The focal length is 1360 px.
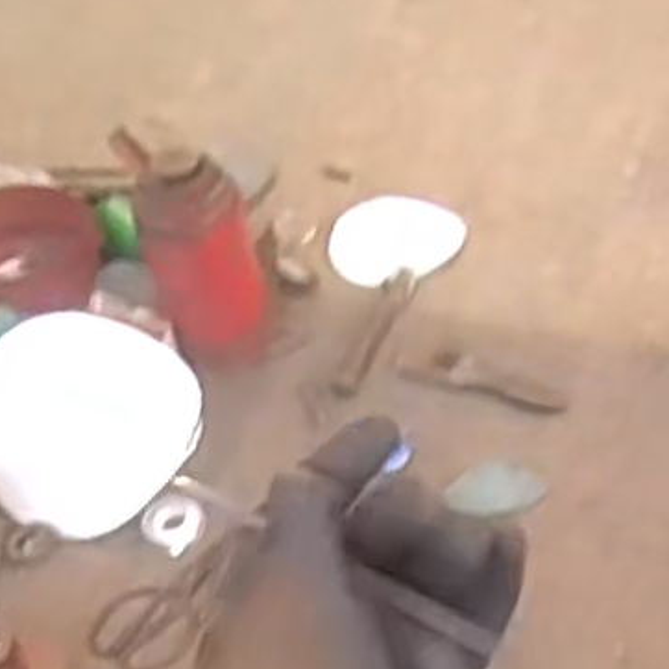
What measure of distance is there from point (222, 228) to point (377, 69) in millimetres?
712

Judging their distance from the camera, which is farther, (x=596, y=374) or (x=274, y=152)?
(x=274, y=152)

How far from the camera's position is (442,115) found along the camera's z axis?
199.7 centimetres

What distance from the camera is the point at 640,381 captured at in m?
1.488

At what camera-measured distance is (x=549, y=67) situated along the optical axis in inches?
81.48

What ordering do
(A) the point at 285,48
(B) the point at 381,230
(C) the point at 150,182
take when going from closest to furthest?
(C) the point at 150,182, (B) the point at 381,230, (A) the point at 285,48

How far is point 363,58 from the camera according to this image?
2174 millimetres

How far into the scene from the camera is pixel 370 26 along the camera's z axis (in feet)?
7.378

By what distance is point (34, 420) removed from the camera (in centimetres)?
149.0

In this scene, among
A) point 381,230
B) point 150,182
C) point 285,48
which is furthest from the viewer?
point 285,48

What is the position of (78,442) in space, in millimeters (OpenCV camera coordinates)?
(-271, 117, 1477)

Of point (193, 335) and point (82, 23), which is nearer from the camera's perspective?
point (193, 335)

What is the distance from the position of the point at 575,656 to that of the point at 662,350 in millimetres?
440

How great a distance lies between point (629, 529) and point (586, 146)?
69.7cm

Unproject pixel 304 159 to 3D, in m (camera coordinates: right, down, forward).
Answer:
(-0.040, -0.241, 1.961)

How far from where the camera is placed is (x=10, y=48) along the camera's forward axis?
233.2 cm

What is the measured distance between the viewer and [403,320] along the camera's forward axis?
1636 millimetres

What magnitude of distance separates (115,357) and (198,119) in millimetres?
685

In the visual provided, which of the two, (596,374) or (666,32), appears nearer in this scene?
(596,374)

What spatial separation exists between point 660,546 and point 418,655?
0.886 meters

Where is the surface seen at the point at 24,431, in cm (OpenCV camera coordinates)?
(-33.0, 10.6, 149.2)

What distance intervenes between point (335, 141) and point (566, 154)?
33.8 centimetres

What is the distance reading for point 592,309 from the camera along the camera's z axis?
1.597 m
